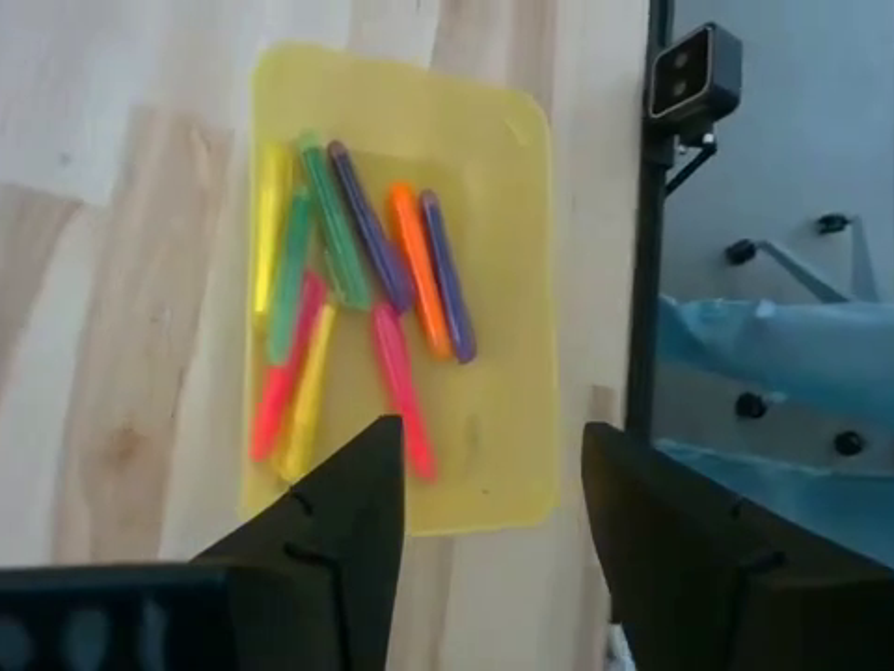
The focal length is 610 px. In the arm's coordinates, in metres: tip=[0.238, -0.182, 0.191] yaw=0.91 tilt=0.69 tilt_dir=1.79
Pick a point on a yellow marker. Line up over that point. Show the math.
Yellow marker: pixel (295, 457)
Going straight down, the gripper lands at: (286, 444)
Gap right in the picture ≈ 0.004 m
Gap up in the picture ≈ -0.006 m
Picture right, in the arm's axes = (cos(yaw), sin(yaw)) = (cos(0.91), sin(0.91)) = (0.614, 0.790)
Picture up, in the arm's axes = (-sin(yaw), cos(yaw)) = (-0.790, 0.614)
Move = gap right · picture right + gap up · picture up = 0.004 · (0.614, 0.790) + (-0.006) · (-0.790, 0.614) = (0.007, -0.001) m
Goal = tip + move = (0.238, -0.182) + (0.007, -0.001) = (0.245, -0.183) m
Distance to move = √(0.007² + (-0.001)²) = 0.007 m
Already lined up (within 0.02 m)? 0.007 < 0.02, so yes
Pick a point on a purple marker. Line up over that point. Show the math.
Purple marker: pixel (431, 205)
Going straight down, the gripper lands at: (286, 444)
Gap right in the picture ≈ 0.065 m
Gap up in the picture ≈ 0.118 m
Picture right, in the arm's axes = (cos(yaw), sin(yaw)) = (cos(0.91), sin(0.91)) = (0.614, 0.790)
Picture up, in the arm's axes = (-sin(yaw), cos(yaw)) = (-0.790, 0.614)
Move = gap right · picture right + gap up · picture up = 0.065 · (0.614, 0.790) + 0.118 · (-0.790, 0.614) = (-0.053, 0.124) m
Goal = tip + move = (0.238, -0.182) + (-0.053, 0.124) = (0.185, -0.058) m
Distance to move = √((-0.053)² + 0.124²) = 0.135 m
Already lined up (within 0.02 m)? 0.135 ≥ 0.02, so no
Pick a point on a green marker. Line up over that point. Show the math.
Green marker: pixel (349, 276)
Going straight down, the gripper lands at: (286, 444)
Gap right in the picture ≈ 0.025 m
Gap up in the picture ≈ 0.077 m
Picture right, in the arm's axes = (cos(yaw), sin(yaw)) = (cos(0.91), sin(0.91)) = (0.614, 0.790)
Picture up, in the arm's axes = (-sin(yaw), cos(yaw)) = (-0.790, 0.614)
Move = gap right · picture right + gap up · picture up = 0.025 · (0.614, 0.790) + 0.077 · (-0.790, 0.614) = (-0.045, 0.067) m
Goal = tip + move = (0.238, -0.182) + (-0.045, 0.067) = (0.193, -0.115) m
Distance to move = √((-0.045)² + 0.067²) = 0.081 m
Already lined up (within 0.02 m)? 0.081 ≥ 0.02, so no
